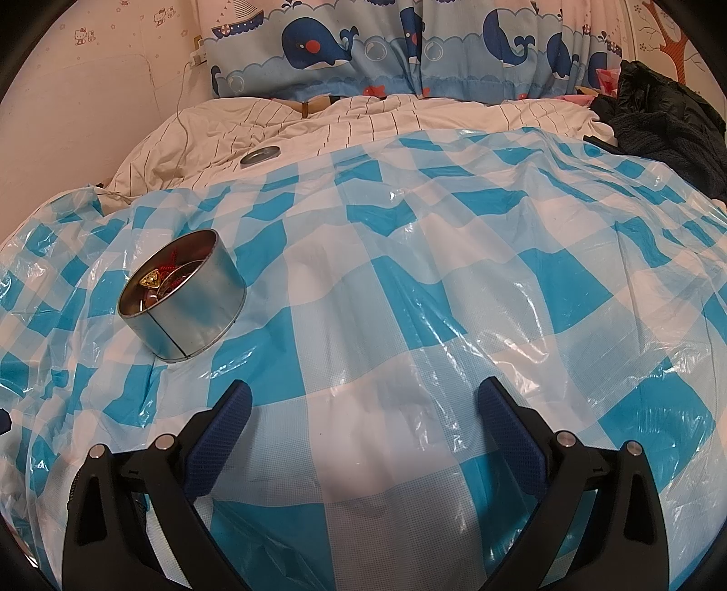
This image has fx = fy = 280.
Point (x=143, y=363) is how far from the camera? I need it in inches. No need to be exact. Just the number.
6

Between point (x=267, y=234) and point (x=143, y=363), what's the distance? I need it in inches. No need to be exact. Just the number.
6

Along the viewing direction, how far away is point (x=573, y=390)? I need it in inches. No need to be exact. Just the number.
4

Pick the farther one: point (x=332, y=293) or point (x=267, y=234).
point (x=267, y=234)

For the log: distance between point (x=167, y=287) and point (x=404, y=261)? I need it in inches. No need to be exact. Just the number.
7

Say whether point (x=167, y=287) is located less than 10 in from the camera that shot this. Yes or no?
Yes

Length of the straight line joining point (x=573, y=390) and point (x=332, y=293)? I need it in inches. No need to be exact. Just the number.
5

